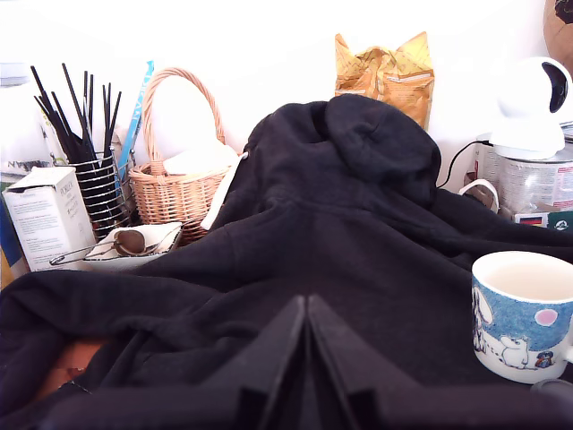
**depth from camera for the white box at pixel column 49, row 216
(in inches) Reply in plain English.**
20.5 in from the camera.

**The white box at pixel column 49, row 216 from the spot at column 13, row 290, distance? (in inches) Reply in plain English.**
My estimate is 4.6 in.

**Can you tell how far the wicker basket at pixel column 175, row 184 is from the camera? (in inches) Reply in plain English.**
It's about 24.7 in away.

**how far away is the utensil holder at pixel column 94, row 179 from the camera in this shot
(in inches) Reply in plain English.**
24.7 in from the camera.

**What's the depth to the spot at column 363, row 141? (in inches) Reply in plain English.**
Its depth is about 21.8 in.

